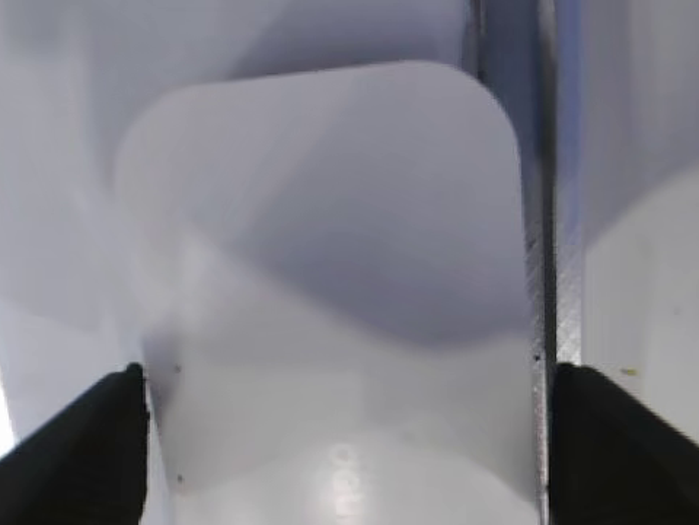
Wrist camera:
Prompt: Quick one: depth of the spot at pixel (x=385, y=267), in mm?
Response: 108

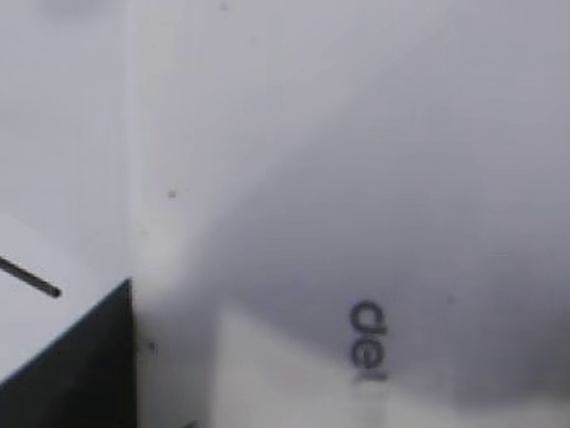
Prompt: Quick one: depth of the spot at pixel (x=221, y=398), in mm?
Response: 105

